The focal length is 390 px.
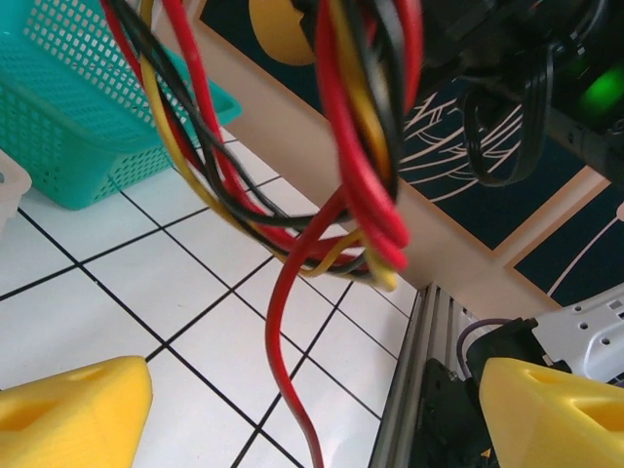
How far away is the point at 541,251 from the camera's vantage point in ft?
2.023

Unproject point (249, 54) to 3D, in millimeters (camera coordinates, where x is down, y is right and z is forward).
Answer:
(-322, -108, 679)

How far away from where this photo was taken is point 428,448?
0.380 metres

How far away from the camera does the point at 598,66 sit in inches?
6.56

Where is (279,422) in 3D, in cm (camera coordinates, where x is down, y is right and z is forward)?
(15.4, -2.5, 31.7)

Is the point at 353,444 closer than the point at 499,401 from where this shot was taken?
No

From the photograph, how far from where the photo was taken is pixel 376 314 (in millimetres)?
515

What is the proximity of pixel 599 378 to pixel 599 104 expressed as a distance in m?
0.239

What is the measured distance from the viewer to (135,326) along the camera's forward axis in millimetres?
308

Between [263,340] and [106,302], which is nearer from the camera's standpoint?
[106,302]

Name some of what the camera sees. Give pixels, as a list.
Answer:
- cables [363,117]

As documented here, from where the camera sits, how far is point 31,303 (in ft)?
0.902

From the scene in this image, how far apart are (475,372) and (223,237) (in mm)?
301

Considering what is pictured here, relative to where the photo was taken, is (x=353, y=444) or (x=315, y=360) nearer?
(x=353, y=444)

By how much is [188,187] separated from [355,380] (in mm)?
303

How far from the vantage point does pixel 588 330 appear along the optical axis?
0.320 m

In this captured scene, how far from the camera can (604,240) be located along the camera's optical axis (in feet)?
1.902
